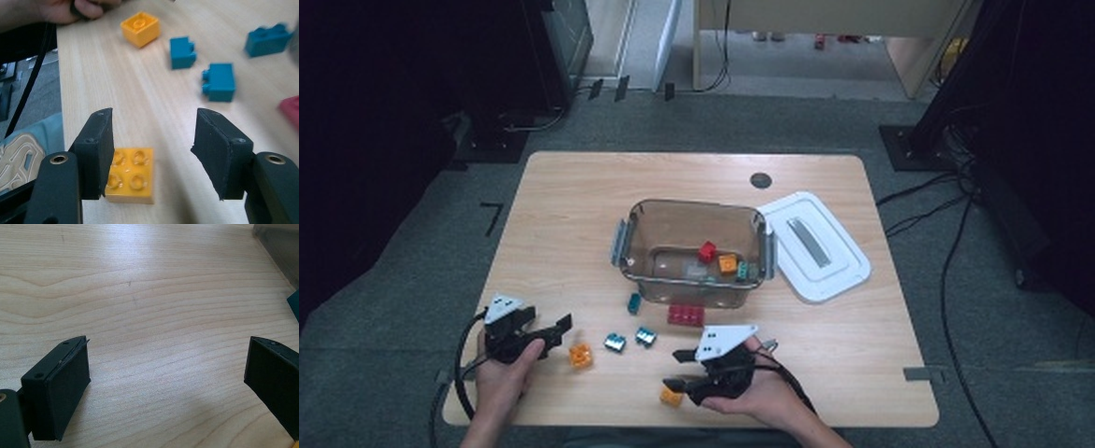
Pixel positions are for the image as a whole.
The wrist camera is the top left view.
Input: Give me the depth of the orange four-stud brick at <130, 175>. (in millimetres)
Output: 124 mm
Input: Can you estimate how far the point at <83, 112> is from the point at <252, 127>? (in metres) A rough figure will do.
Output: 0.14 m
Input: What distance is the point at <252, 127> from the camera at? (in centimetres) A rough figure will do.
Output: 15 cm
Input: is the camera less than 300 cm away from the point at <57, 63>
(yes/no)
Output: yes
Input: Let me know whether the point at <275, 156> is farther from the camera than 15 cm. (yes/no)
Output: no
